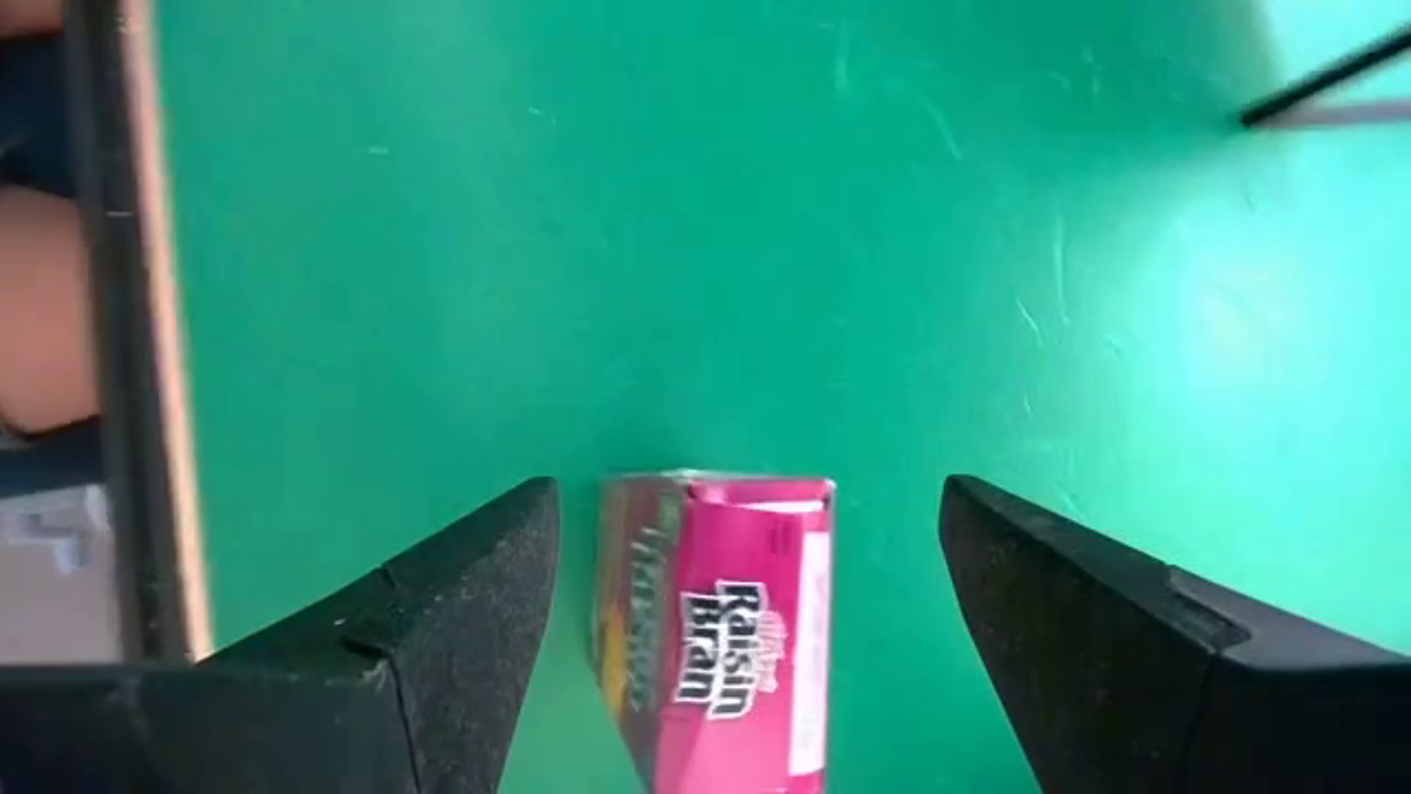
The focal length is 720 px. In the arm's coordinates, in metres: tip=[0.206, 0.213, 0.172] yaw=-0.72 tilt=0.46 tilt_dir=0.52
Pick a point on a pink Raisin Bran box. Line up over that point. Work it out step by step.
Pink Raisin Bran box: pixel (717, 539)
Where the gripper would land: (710, 490)
Offset right in the image ≈ 0.001 m
Offset up in the image ≈ -0.011 m
Image right, in the arm's axes = (cos(yaw), sin(yaw)) = (cos(-0.72), sin(-0.72)) = (0.752, -0.659)
Image up, in the arm's axes = (-sin(yaw), cos(yaw)) = (0.659, 0.752)
Move = offset right · image right + offset up · image up = 0.001 · (0.752, -0.659) + (-0.011) · (0.659, 0.752) = (-0.006, -0.009) m
Goal = tip + move = (0.206, 0.213) + (-0.006, -0.009) = (0.200, 0.204) m
Distance to move = √((-0.006)² + (-0.009)²) = 0.011 m
Already lined up (within 0.02 m)? 0.011 < 0.02, so yes
